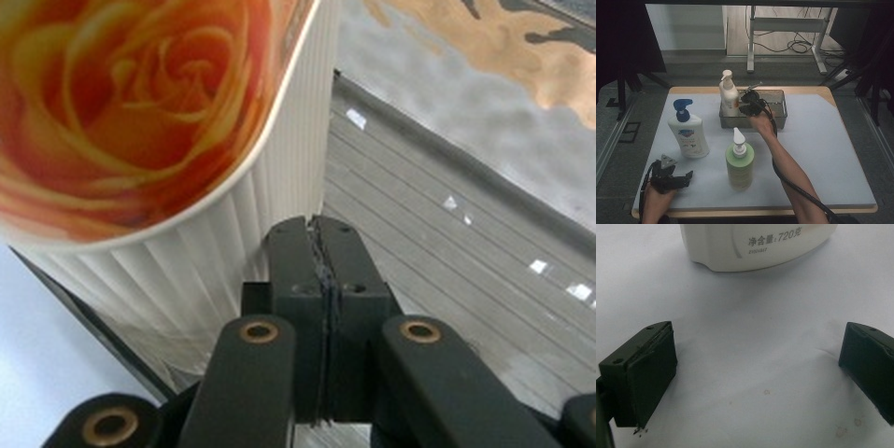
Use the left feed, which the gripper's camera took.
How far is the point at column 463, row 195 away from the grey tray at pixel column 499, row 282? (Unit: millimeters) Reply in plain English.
As the crow flies, the point at column 463, row 195 to the grey tray at pixel column 499, row 282 is 39 mm.
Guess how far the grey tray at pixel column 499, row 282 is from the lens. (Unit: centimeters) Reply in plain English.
The estimated depth of the grey tray at pixel column 499, row 282 from the camera is 18.4 cm.
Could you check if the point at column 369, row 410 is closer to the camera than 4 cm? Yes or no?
no
